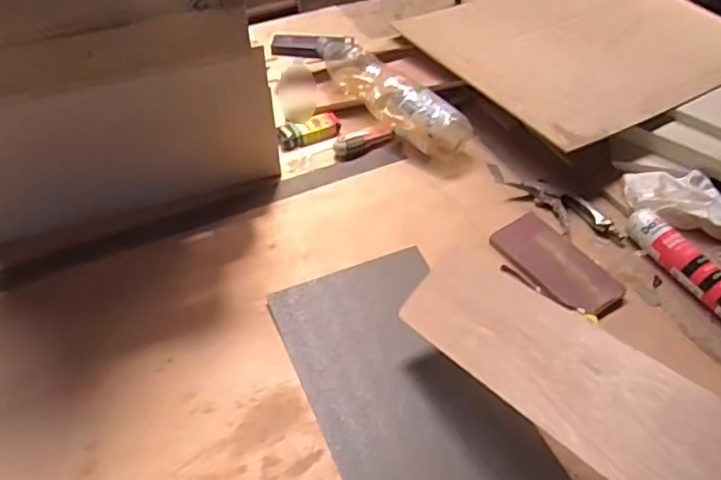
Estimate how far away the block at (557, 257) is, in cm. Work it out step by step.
Opposite edges: (506, 225), (608, 310)
True size across the line of sight ≈ 19.5 cm
Size in pixels = √((608 − 506)² + (310 − 225)²) = 133 px
Focal length ≈ 590 px
Distance = focal length × true size ÷ size in pixels = 590 × 19.5 ÷ 133 = 86.5 cm
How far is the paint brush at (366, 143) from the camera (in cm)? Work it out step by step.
Opposite edges: (333, 151), (394, 132)
True size across the line of sight ≈ 11.2 cm
Size in pixels = √((394 − 333)² + (151 − 132)²) = 64 px
Distance = focal length × true size ÷ size in pixels = 590 × 11.2 ÷ 64 = 103.2 cm
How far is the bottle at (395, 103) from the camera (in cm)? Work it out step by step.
Opposite edges: (321, 45), (464, 149)
True size across the line of sight ≈ 31.4 cm
Size in pixels = √((464 − 321)² + (149 − 45)²) = 177 px
Distance = focal length × true size ÷ size in pixels = 590 × 31.4 ÷ 177 = 104.7 cm
